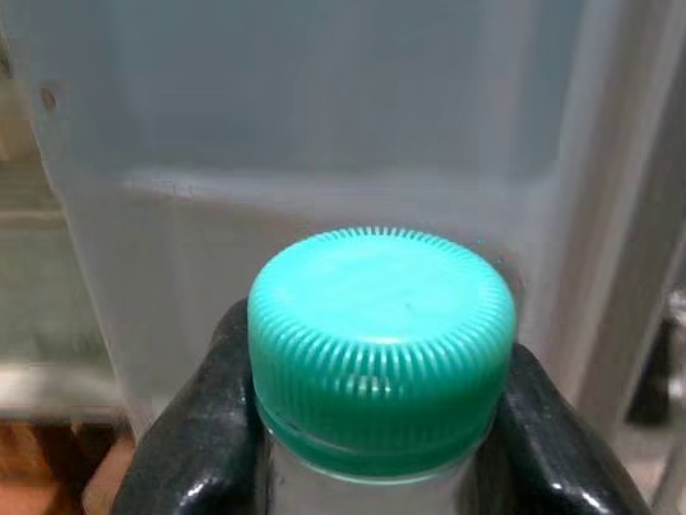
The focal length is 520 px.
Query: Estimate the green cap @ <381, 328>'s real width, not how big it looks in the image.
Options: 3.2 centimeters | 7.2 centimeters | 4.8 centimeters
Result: 3.2 centimeters
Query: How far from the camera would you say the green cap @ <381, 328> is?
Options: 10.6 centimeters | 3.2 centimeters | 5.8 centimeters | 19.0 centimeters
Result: 5.8 centimeters
